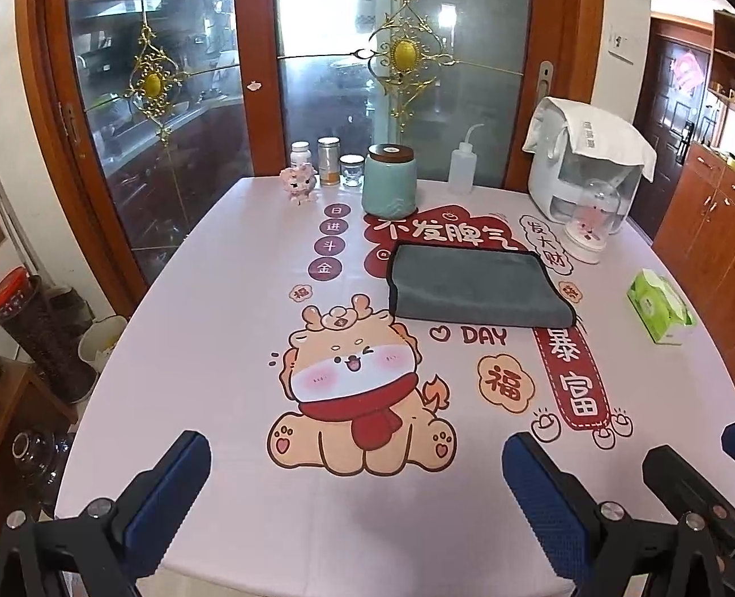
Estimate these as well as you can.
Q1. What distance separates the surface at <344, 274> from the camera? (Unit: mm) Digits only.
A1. 565

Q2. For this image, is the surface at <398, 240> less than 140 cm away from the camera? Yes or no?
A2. Yes

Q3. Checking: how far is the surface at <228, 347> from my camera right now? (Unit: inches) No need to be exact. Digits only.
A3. 18

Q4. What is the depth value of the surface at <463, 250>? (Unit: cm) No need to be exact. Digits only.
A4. 61

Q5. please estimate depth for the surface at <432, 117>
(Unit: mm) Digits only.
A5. 799

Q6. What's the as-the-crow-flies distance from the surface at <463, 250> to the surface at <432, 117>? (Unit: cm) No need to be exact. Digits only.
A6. 42

